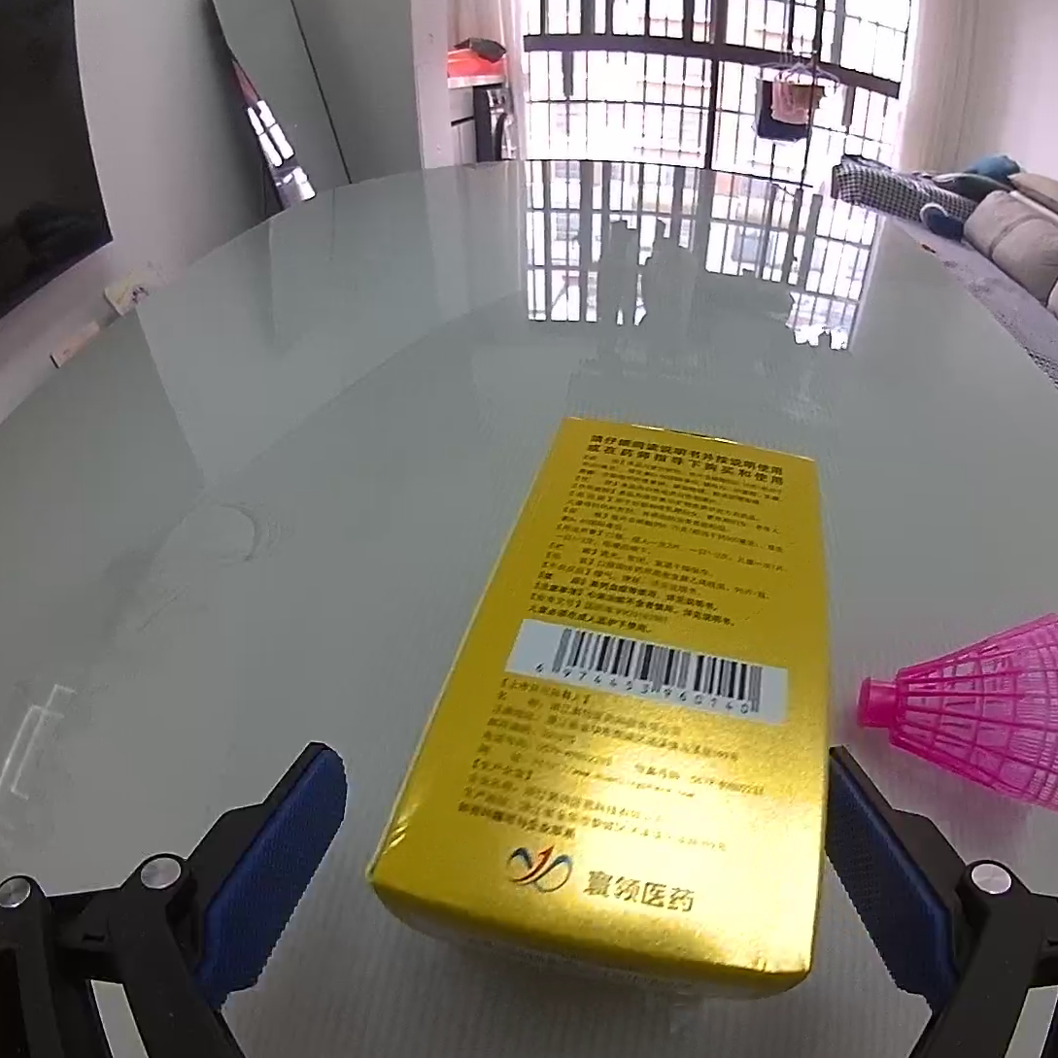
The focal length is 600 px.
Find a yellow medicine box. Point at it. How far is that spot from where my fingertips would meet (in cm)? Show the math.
Where the fingertips would meet: at (577, 741), depth ≈ 13.1 cm
Yellow medicine box: at (633, 704), depth ≈ 10.1 cm
Forward = object depth − fingertip depth = 10.1 − 13.1 = -3.0 cm
Right of the fingertips ≈ 1.0 cm
Down from the fingertips ≈ -1.4 cm
Straight-line distance = √(forward² + right² + down²) = √((-3.0)² + 1.0² + (-1.4)²) = 3.5 cm
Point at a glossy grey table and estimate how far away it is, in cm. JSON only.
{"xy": [288, 478], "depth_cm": 24.2}
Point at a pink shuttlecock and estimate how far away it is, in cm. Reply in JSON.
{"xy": [995, 720], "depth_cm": 13.6}
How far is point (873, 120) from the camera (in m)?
2.50
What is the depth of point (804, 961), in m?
0.07
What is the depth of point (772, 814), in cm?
8.8
